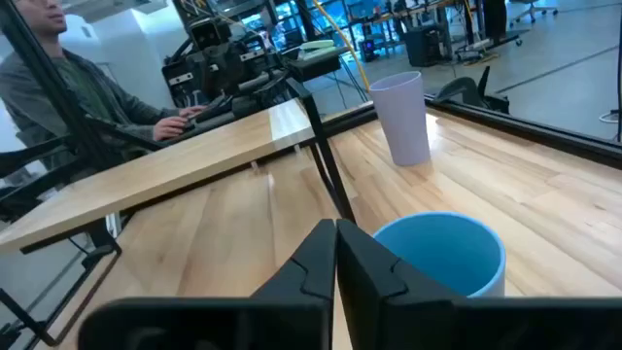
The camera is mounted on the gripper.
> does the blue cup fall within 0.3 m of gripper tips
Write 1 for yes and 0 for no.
1
